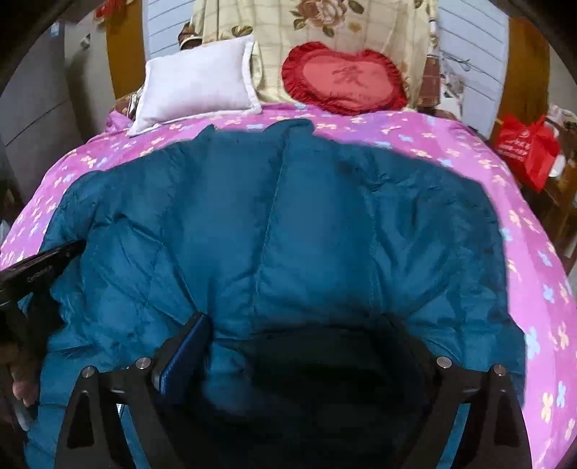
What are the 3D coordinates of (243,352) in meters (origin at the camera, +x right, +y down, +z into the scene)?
(-0.027, 0.055, 0.117)

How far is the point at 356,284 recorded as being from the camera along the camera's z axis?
0.462 ft

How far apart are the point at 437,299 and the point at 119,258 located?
25.6 cm

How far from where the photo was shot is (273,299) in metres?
0.134

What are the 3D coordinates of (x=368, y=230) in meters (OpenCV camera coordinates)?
(0.062, -0.020, 0.169)

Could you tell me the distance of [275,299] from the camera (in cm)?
13.4

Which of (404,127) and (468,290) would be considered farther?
(404,127)

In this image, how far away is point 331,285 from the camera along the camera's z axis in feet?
0.456

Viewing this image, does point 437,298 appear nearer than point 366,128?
Yes

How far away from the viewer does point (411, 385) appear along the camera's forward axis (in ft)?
0.223

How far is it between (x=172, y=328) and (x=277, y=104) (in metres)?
0.726

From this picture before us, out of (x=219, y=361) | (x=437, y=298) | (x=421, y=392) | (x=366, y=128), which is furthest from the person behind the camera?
(x=366, y=128)

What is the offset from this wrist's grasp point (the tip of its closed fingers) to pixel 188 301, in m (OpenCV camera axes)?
(-0.069, -0.006, 0.005)

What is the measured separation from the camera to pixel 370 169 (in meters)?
0.217

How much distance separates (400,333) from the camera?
9.0 centimetres

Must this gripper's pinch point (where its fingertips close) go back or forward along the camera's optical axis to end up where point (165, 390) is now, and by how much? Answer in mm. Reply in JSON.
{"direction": "back", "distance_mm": 70}

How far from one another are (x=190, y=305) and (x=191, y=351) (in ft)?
0.171

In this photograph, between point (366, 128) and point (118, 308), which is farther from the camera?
point (366, 128)

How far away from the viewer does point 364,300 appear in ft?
0.443

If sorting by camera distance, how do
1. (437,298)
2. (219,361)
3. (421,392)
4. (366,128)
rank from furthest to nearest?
(366,128) > (437,298) > (219,361) > (421,392)

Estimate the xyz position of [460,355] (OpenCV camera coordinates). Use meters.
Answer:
(0.112, 0.066, 0.104)

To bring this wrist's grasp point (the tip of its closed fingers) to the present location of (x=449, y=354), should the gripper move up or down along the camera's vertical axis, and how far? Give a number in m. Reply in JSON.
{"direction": "down", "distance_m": 0.027}

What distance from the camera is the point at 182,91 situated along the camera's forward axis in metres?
0.477

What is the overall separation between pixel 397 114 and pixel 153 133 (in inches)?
28.89

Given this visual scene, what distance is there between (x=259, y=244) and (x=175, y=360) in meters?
0.103

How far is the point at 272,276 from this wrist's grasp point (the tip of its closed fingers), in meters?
0.030

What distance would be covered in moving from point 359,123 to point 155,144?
49.9 cm
